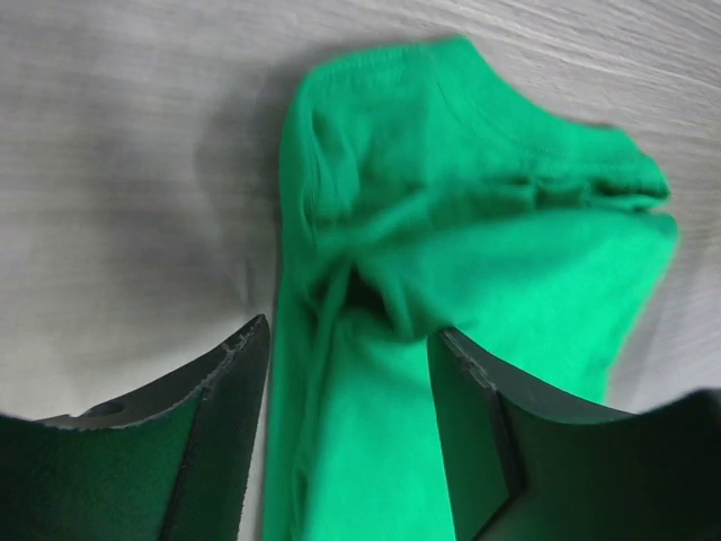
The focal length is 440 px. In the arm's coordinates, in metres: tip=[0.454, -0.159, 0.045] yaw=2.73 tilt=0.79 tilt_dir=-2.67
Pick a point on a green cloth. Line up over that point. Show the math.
Green cloth: at (444, 203)
Spot straight below the gripper: (333, 315)
Error right in the image: about 0.058 m
Error up in the image: about 0.035 m
Image right, in the arm's axes = (cos(yaw), sin(yaw)) = (cos(2.73), sin(2.73)) = (-0.916, 0.400)
Image up, in the arm's axes = (-sin(yaw), cos(yaw)) = (-0.400, -0.916)
Move = error right * image right + error up * image up = 0.058 * (-0.916, 0.400) + 0.035 * (-0.400, -0.916) = (-0.067, -0.009) m
New position = tip + move = (0.454, -0.159) + (-0.067, -0.009) = (0.387, -0.168) m
Length of the move = sqrt((-0.067)^2 + (-0.009)^2) = 0.068 m
Lined up already (within 0.02 m)? 0.068 >= 0.02, so no
